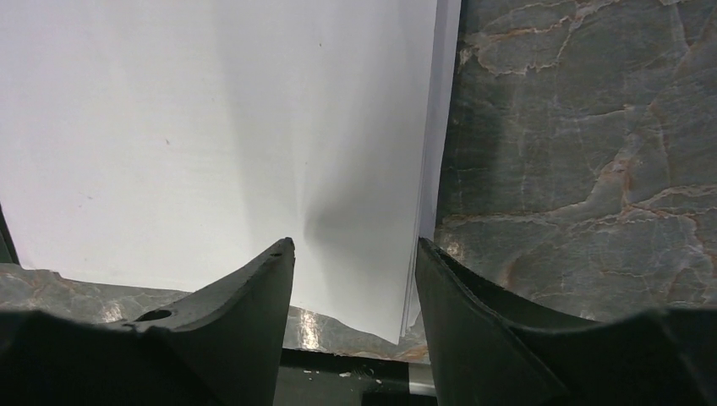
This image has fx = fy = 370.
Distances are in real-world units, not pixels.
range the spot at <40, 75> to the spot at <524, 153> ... 0.215 metres
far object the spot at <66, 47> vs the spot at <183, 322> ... The spot at <66, 47>
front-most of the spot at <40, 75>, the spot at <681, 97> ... The spot at <681, 97>
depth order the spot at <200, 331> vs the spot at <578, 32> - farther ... The spot at <578, 32>
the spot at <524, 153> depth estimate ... 0.144 metres
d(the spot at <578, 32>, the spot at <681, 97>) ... 0.044 metres
